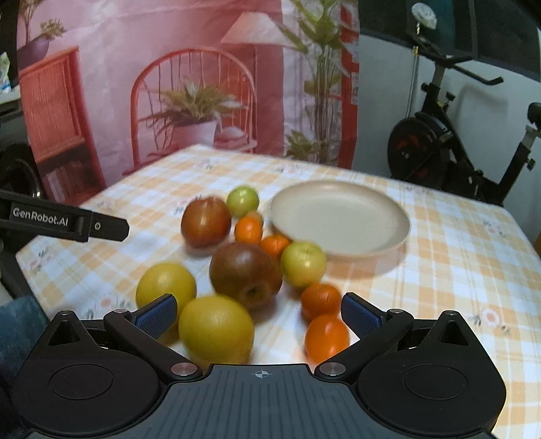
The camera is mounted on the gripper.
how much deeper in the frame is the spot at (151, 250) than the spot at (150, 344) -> 245 mm
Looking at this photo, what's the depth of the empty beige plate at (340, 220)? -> 345 mm
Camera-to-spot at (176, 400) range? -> 45 mm
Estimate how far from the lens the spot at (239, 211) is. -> 342 mm
